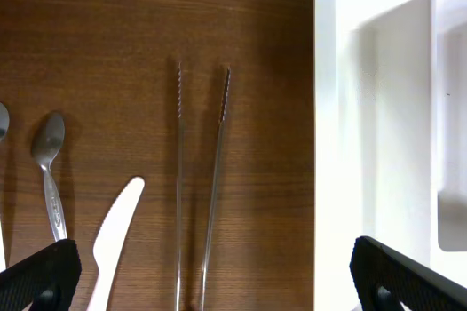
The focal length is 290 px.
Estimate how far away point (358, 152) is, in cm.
25.7
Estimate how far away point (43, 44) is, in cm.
23.6
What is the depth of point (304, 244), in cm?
25.3
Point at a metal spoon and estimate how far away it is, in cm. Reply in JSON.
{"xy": [50, 137], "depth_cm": 23.4}
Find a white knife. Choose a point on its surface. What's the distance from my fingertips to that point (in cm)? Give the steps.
Where the fingertips would meet: pixel (214, 253), depth ≈ 9.5 cm
White knife: pixel (108, 243), depth ≈ 23.7 cm
Forward = object depth - fingertip depth = 23.7 - 9.5 = 14.2 cm
Right of the fingertips ≈ -8.9 cm
Down from the fingertips ≈ 4.2 cm
Distance = sqrt(forward^2 + right^2 + down^2) = sqrt(14.2^2 + (-8.9)^2 + 4.2^2) = 17.3 cm
